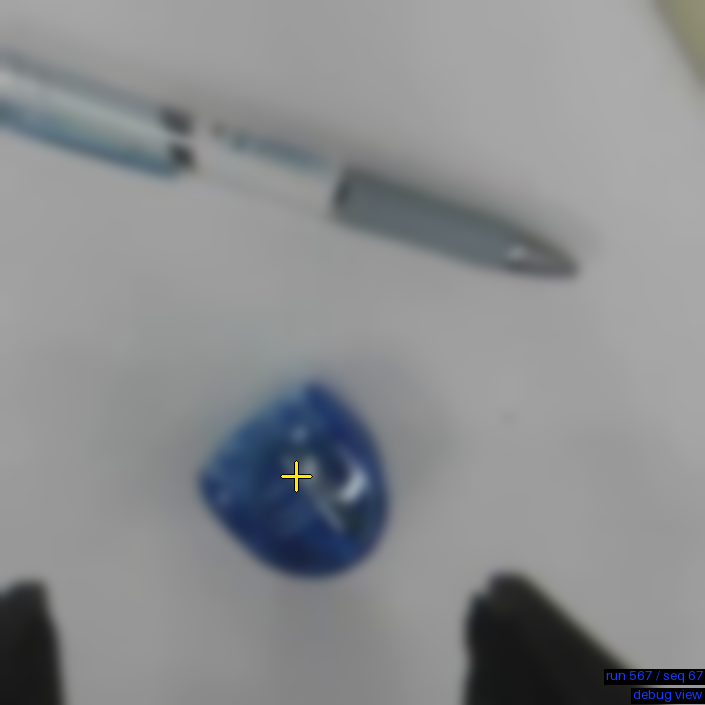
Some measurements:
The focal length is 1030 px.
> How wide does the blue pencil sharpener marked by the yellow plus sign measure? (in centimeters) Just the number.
3.8
